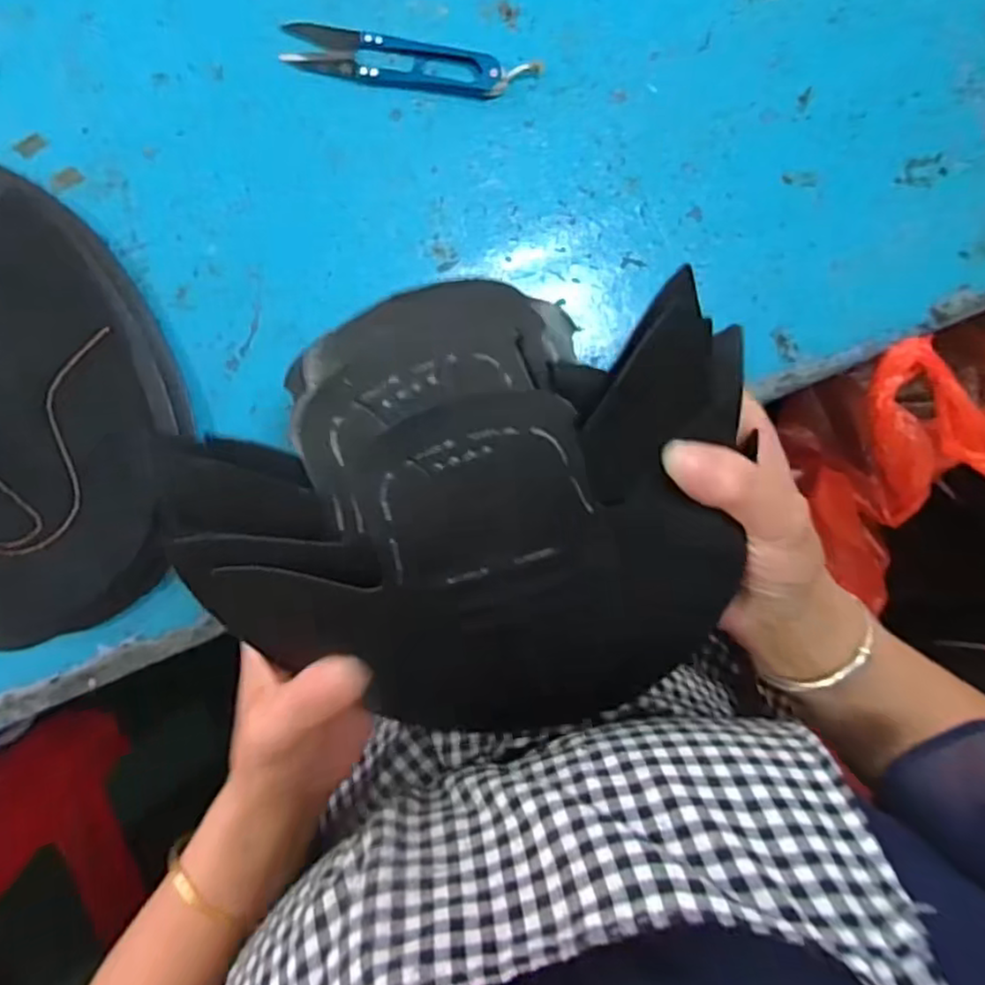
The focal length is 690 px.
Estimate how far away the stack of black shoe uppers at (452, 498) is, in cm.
27.8
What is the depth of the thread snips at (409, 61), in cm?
33.7
